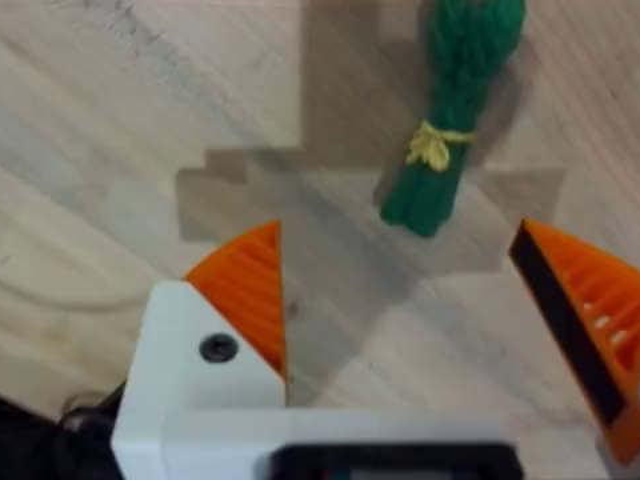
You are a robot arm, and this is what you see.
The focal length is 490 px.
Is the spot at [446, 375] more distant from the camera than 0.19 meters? yes
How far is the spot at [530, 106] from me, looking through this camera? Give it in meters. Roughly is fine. 0.22 meters
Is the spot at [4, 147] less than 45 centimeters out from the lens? yes
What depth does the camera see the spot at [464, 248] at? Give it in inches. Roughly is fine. 10 inches
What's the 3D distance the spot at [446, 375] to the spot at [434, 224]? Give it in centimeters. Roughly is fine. 10 centimeters
